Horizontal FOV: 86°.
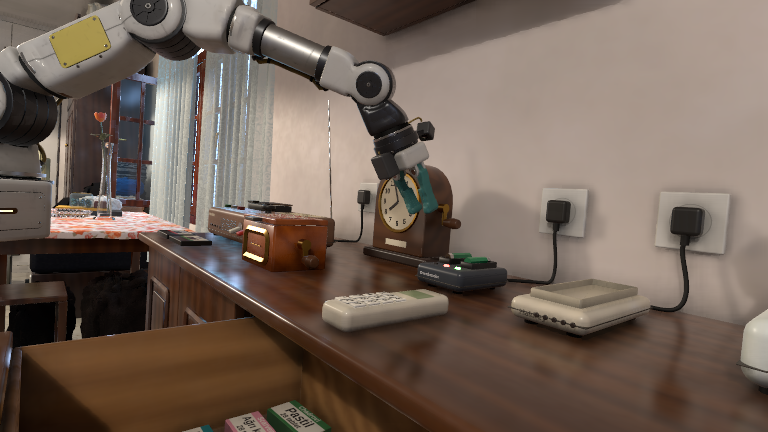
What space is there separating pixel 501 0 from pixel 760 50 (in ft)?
1.520

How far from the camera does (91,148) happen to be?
327.3cm

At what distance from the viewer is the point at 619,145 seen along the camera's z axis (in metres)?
0.677

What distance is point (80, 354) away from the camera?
45.0cm

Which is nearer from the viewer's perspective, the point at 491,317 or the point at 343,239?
the point at 491,317

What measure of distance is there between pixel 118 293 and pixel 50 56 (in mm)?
1674

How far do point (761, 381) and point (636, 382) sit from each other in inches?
3.57

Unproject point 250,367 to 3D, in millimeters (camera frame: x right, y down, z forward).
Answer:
(-186, 211, 577)

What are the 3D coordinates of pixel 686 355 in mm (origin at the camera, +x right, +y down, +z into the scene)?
(295, 136, 404)

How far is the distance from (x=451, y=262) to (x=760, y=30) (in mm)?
515

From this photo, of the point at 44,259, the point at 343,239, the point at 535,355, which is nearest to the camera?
the point at 535,355

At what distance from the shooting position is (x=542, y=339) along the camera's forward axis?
420 millimetres

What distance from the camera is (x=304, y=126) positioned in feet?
4.872

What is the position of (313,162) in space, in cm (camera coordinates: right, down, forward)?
(-24.3, -18.5, 142.8)

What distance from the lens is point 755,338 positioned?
12.62 inches

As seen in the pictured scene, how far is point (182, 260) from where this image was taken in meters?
0.727

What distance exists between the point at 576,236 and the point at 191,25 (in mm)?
686

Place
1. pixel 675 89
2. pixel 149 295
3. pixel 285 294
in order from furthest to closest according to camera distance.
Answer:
pixel 149 295
pixel 675 89
pixel 285 294

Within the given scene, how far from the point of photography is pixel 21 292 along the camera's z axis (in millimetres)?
1804

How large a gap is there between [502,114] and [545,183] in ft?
0.578

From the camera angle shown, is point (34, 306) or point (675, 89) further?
point (34, 306)

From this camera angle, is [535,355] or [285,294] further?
[285,294]

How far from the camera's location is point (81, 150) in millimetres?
3233
